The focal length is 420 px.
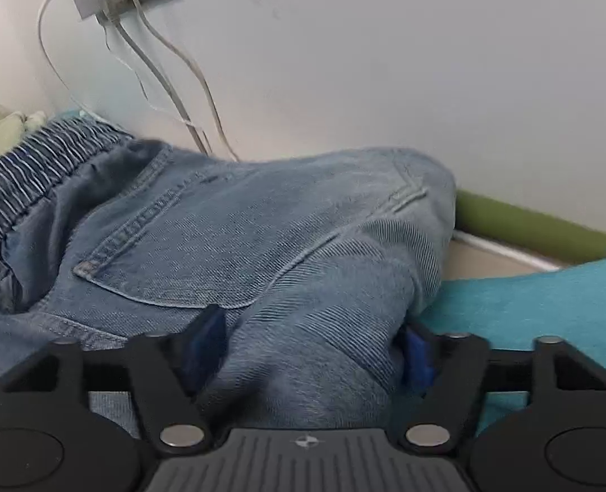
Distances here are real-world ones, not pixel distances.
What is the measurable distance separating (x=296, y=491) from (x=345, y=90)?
294 mm

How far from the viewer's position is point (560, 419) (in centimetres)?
5.5

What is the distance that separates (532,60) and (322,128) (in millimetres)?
196

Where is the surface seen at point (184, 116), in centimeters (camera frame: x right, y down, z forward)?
(-15.9, -17.0, 52.5)

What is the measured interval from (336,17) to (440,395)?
259 millimetres

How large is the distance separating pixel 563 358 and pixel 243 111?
39.4cm

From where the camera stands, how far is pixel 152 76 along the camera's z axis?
1.667 ft

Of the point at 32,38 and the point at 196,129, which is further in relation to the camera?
the point at 32,38

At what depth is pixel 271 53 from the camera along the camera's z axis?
0.33 metres

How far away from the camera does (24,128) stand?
0.60m

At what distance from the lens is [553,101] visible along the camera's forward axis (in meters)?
0.19

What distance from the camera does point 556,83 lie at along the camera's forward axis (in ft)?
0.60

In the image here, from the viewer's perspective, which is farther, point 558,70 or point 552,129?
point 552,129

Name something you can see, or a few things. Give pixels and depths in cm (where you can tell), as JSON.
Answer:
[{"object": "green strip", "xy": [548, 228], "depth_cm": 22.5}, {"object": "teal bed sheet", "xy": [588, 325]}, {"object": "striped elastic waistband", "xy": [27, 178]}]

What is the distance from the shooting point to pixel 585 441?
1.92 inches

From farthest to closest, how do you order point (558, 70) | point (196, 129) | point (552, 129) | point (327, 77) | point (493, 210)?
point (196, 129)
point (327, 77)
point (493, 210)
point (552, 129)
point (558, 70)

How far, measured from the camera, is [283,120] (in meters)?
0.38

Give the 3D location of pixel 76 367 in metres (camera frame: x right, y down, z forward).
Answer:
(-0.047, 0.026, 0.076)
